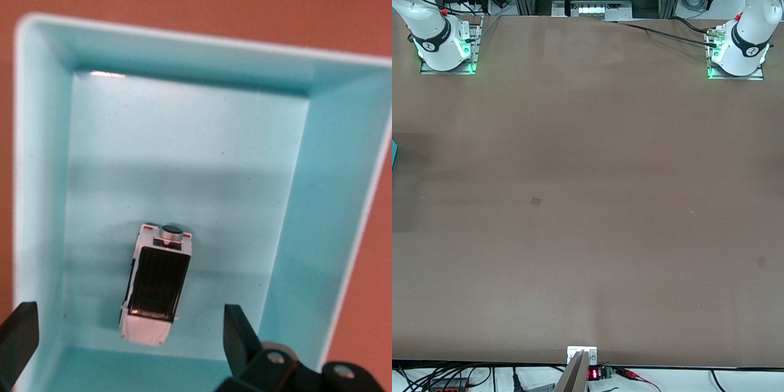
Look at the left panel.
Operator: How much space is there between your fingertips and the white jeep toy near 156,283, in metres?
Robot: 0.115 m.
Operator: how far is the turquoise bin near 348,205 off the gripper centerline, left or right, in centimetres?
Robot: Maybe 15.2 cm to the right.
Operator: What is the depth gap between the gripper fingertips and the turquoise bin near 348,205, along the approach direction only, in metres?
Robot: Something like 0.069 m.
